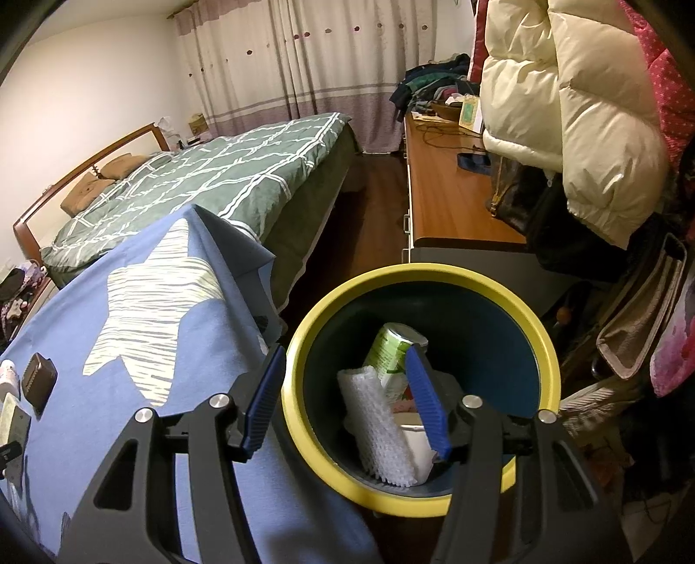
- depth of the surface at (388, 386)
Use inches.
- 10.7in
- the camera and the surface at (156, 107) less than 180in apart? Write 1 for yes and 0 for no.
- 1
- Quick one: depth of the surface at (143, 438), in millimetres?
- 50mm
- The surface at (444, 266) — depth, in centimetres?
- 26.6cm
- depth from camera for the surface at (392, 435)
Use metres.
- 0.243m
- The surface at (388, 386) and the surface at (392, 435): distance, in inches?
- 2.2in
